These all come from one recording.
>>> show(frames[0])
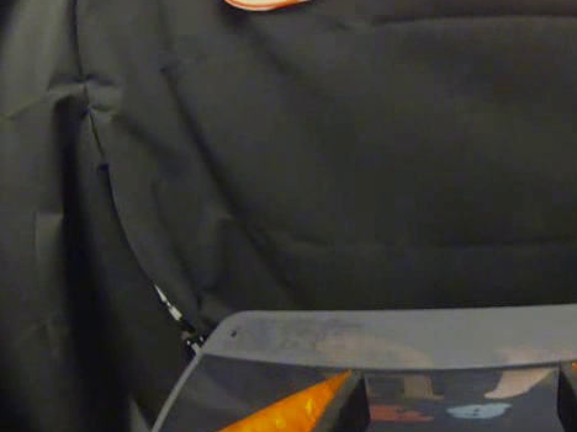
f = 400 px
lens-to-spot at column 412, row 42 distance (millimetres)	360
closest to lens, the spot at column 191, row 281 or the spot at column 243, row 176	spot at column 243, row 176
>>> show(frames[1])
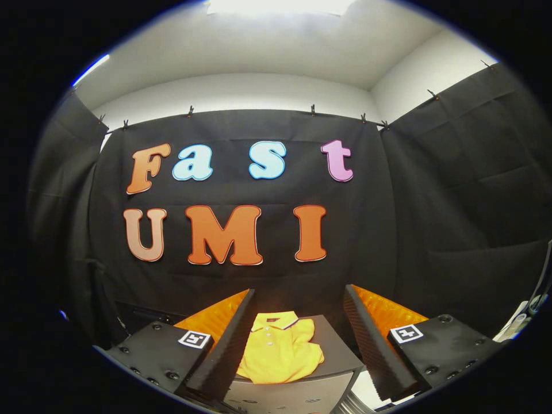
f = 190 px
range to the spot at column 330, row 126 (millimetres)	1272
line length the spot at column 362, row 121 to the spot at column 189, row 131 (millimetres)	1424
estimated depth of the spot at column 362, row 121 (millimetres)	1338
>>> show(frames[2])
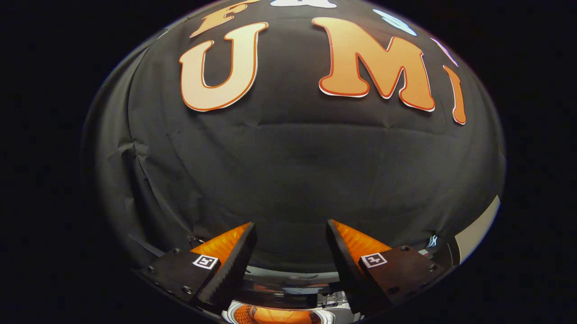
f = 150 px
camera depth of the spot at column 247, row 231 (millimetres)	125
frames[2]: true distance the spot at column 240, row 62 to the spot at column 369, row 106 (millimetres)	361
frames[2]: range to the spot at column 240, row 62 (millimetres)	274
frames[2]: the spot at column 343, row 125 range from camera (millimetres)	329
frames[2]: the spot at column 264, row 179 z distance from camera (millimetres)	415
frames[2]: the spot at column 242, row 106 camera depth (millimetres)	335
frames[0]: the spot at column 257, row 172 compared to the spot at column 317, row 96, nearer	spot at column 317, row 96
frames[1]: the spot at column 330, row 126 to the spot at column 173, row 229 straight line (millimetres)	1379
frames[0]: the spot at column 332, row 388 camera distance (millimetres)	139
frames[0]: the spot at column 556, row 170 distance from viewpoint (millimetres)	341
